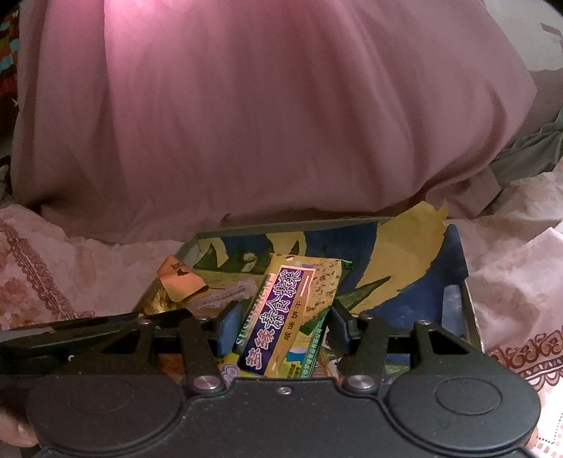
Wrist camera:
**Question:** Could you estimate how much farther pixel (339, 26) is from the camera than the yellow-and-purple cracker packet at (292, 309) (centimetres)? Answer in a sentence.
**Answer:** From the viewpoint, pixel (339, 26) is farther than the yellow-and-purple cracker packet at (292, 309) by approximately 13 cm.

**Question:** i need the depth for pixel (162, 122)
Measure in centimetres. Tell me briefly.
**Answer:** Pixel (162, 122) has a depth from the camera of 49 cm.

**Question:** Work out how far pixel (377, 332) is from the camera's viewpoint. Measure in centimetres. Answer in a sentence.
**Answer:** Seen from the camera, pixel (377, 332) lies at a depth of 9 cm.

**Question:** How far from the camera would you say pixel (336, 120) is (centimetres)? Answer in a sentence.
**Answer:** In this image, the depth of pixel (336, 120) is roughly 38 cm.

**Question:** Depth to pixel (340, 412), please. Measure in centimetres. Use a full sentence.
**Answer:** The distance from the camera to pixel (340, 412) comes out to 5 cm.

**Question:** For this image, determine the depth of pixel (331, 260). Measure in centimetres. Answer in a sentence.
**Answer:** Judging by eye, pixel (331, 260) is 15 cm from the camera.

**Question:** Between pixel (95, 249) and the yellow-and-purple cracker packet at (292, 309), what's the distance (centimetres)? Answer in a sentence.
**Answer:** Measured point to point, pixel (95, 249) and the yellow-and-purple cracker packet at (292, 309) are 54 cm apart.

